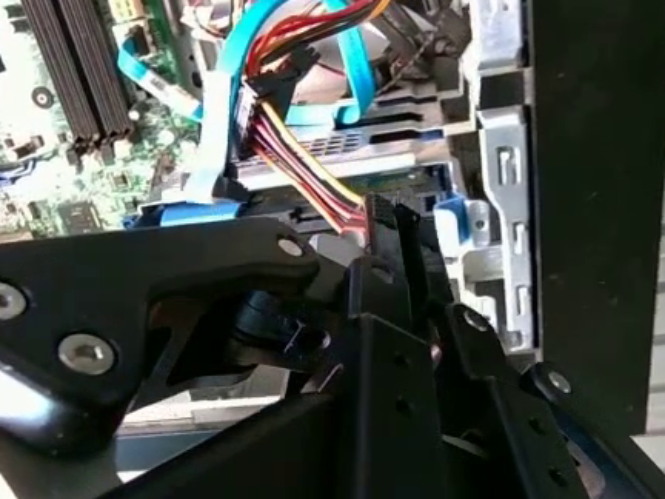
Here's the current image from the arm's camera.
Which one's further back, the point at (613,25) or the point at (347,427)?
the point at (613,25)
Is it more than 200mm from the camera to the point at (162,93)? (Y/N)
Y
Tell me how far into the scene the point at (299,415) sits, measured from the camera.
83mm
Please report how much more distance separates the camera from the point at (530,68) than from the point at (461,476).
72mm
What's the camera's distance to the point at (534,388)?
115mm
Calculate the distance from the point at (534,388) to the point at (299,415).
54mm
